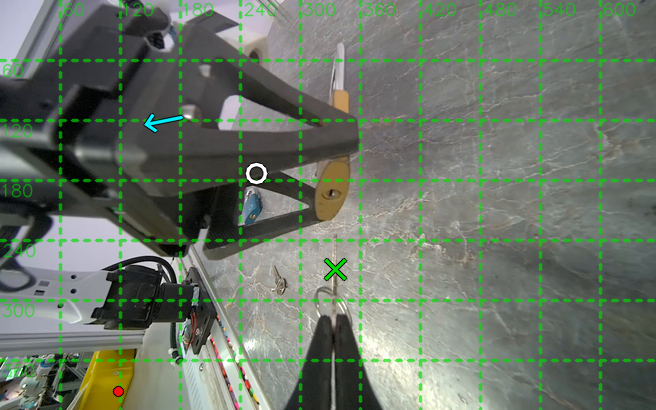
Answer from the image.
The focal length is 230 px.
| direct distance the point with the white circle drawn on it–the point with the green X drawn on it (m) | 0.153 |
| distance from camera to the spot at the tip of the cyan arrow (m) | 0.065 |
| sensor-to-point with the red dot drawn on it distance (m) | 0.588 |
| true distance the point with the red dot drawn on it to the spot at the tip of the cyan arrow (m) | 0.867 |
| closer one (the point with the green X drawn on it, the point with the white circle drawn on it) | point with the white circle drawn on it |
